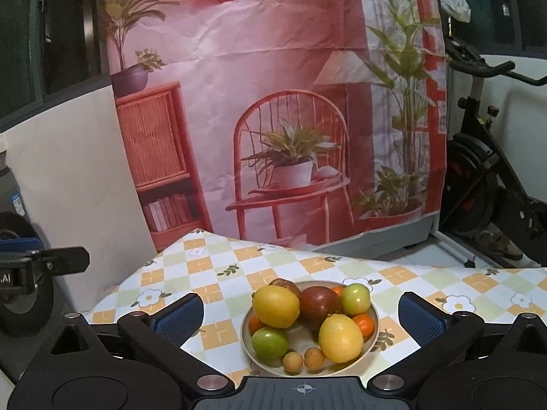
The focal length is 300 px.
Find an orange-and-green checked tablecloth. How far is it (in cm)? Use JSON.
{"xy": [475, 289], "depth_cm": 45.2}
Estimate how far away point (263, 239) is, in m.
1.08
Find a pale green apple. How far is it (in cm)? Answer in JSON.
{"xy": [355, 297], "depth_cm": 40.6}
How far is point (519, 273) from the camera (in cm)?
46.4
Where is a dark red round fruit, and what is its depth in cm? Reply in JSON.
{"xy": [319, 303], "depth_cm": 38.8}
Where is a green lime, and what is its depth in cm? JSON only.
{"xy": [270, 342], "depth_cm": 36.0}
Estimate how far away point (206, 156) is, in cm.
89.0
